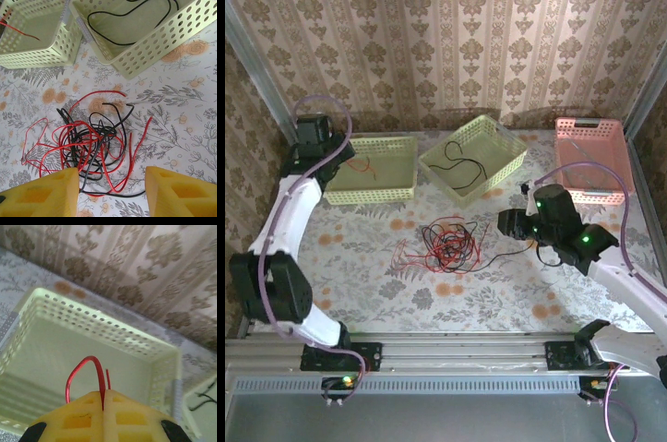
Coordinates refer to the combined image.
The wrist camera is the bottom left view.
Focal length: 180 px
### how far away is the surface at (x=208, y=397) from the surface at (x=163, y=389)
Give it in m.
They're about 0.165 m apart.

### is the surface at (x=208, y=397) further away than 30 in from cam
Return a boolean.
False

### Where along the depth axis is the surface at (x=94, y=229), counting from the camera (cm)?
Estimated at 34.5 cm.

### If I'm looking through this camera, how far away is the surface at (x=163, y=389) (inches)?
Close to 13.3 in.

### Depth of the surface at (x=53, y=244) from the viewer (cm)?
39.2 cm.

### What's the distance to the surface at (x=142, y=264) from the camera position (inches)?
I'd say 14.9 in.

